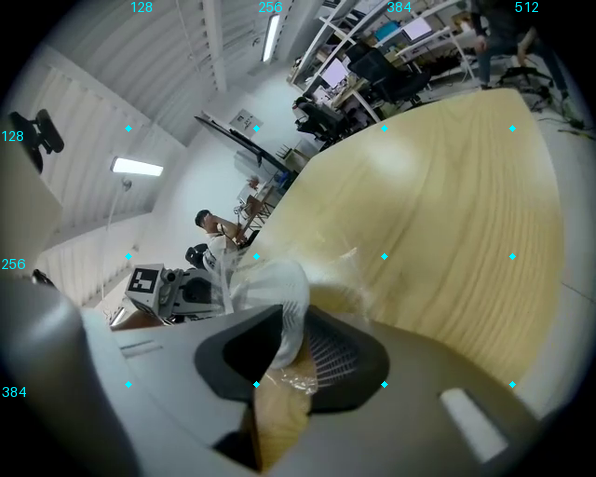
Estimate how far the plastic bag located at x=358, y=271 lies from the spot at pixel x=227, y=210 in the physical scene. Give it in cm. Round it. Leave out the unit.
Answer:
331
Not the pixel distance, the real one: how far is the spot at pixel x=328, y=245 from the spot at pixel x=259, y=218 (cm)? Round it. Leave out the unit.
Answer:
232
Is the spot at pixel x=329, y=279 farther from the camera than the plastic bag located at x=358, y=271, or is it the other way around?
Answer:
spot at pixel x=329, y=279
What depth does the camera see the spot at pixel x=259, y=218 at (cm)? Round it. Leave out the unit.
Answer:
237
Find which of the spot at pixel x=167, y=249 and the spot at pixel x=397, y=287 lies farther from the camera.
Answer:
spot at pixel x=167, y=249
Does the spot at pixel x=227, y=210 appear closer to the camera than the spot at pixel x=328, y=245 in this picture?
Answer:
no
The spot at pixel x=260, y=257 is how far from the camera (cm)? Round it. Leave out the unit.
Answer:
38
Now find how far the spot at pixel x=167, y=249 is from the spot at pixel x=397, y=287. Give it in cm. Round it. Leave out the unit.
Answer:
414
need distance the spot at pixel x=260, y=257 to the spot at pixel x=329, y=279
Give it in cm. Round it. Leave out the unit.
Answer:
27
